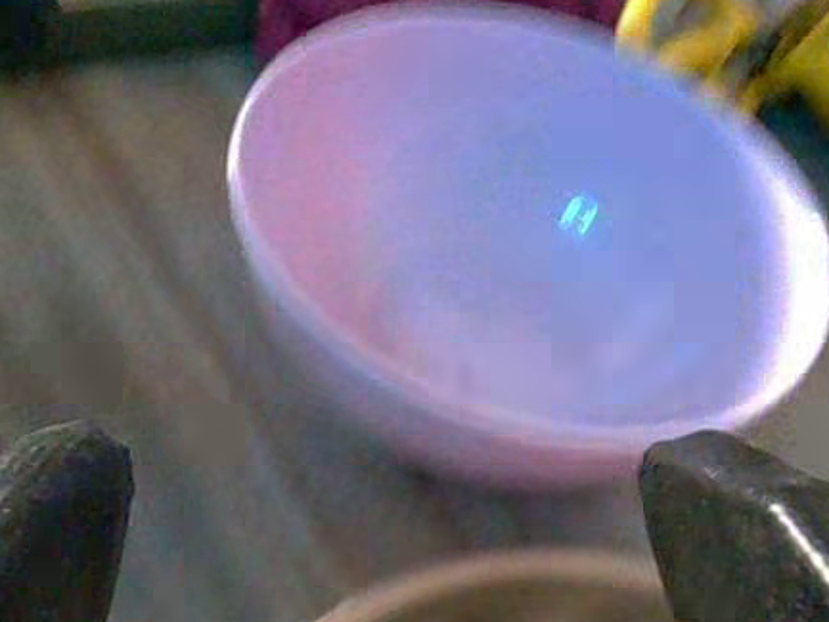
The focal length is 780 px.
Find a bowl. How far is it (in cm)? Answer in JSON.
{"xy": [544, 263], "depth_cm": 22.9}
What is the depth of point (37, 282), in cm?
22.9
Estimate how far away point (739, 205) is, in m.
0.204
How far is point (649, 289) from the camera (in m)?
0.216
